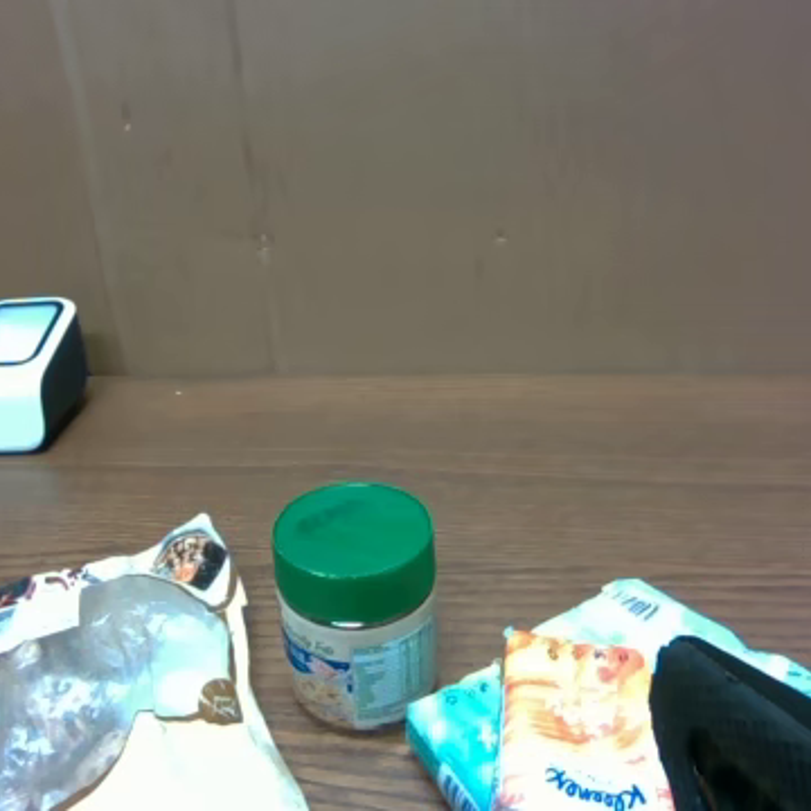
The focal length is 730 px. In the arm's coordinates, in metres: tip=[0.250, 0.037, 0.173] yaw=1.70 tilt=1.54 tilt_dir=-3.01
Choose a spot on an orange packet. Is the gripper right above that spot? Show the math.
Orange packet: at (577, 762)
Going straight down, the gripper lands: below the image
Offset right in the image ~ 0.075 m
Offset up in the image ~ 0.087 m
Image right, in the arm's axes = (cos(yaw), sin(yaw)) = (cos(1.70), sin(1.70)) = (-0.129, 0.992)
Image up, in the arm's axes = (-sin(yaw), cos(yaw)) = (-0.992, -0.129)
Move = offset right * image right + offset up * image up = 0.075 * (-0.129, 0.992) + 0.087 * (-0.992, -0.129) = (-0.096, 0.063) m
New position = tip + move = (0.250, 0.037) + (-0.096, 0.063) = (0.154, 0.100) m
Length of the move = sqrt((-0.096)**2 + 0.063**2) = 0.115 m
Lined up (within 0.02 m)? 0.115 >= 0.02, so no
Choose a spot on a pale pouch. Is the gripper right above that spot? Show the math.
Pale pouch: at (102, 713)
Going straight down, the gripper lands: below the image
Offset right in the image ~ -0.095 m
Offset up in the image ~ 0.136 m
Image right, in the arm's axes = (cos(yaw), sin(yaw)) = (cos(1.70), sin(1.70)) = (-0.129, 0.992)
Image up, in the arm's axes = (-sin(yaw), cos(yaw)) = (-0.992, -0.129)
Move = offset right * image right + offset up * image up = -0.095 * (-0.129, 0.992) + 0.136 * (-0.992, -0.129) = (-0.123, -0.112) m
New position = tip + move = (0.250, 0.037) + (-0.123, -0.112) = (0.127, -0.075) m
Length of the move = sqrt((-0.123)**2 + (-0.112)**2) = 0.166 m
Lined up (within 0.02 m)? 0.166 >= 0.02, so no
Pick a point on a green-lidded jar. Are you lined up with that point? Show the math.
Green-lidded jar: at (352, 537)
Going straight down, the gripper lands: below the image
Offset right in the image ~ 0.009 m
Offset up in the image ~ 0.168 m
Image right, in the arm's axes = (cos(yaw), sin(yaw)) = (cos(1.70), sin(1.70)) = (-0.129, 0.992)
Image up, in the arm's axes = (-sin(yaw), cos(yaw)) = (-0.992, -0.129)
Move = offset right * image right + offset up * image up = 0.009 * (-0.129, 0.992) + 0.168 * (-0.992, -0.129) = (-0.168, -0.013) m
New position = tip + move = (0.250, 0.037) + (-0.168, -0.013) = (0.082, 0.024) m
Length of the move = sqrt((-0.168)**2 + (-0.013)**2) = 0.169 m
Lined up (within 0.02 m)? 0.169 >= 0.02, so no
